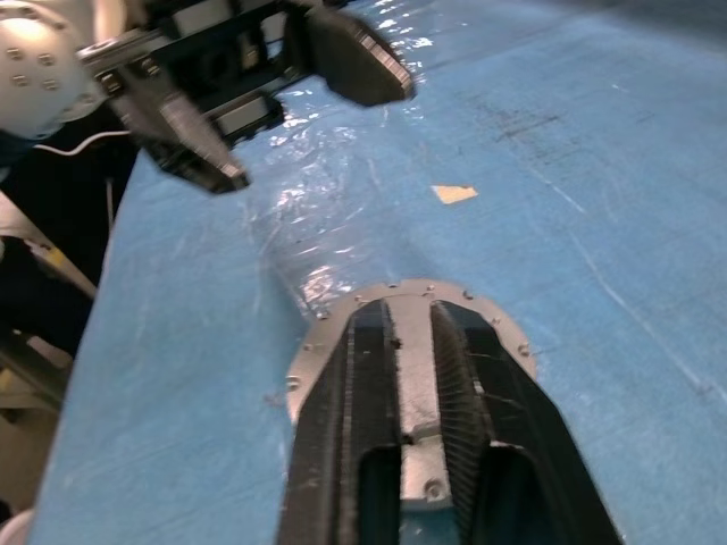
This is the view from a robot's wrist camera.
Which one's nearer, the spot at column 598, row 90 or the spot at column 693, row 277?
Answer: the spot at column 693, row 277
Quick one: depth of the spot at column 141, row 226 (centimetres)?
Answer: 39.7 centimetres
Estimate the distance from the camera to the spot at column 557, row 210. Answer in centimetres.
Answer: 27.3 centimetres
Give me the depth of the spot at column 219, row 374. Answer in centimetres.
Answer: 24.4 centimetres
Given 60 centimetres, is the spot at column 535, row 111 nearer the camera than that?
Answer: yes
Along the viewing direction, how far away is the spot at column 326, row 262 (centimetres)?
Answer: 29.2 centimetres
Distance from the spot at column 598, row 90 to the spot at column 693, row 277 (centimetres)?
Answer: 22.0 centimetres
